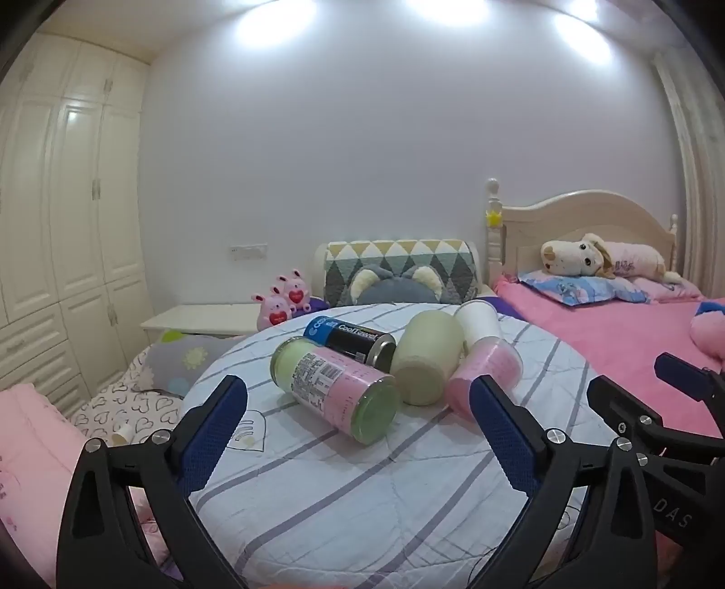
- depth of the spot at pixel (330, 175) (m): 1.250
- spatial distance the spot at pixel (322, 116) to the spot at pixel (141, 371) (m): 1.482
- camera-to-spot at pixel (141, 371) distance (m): 0.964
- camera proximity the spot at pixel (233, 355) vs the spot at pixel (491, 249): spot at pixel (233, 355)
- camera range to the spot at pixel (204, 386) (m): 0.313
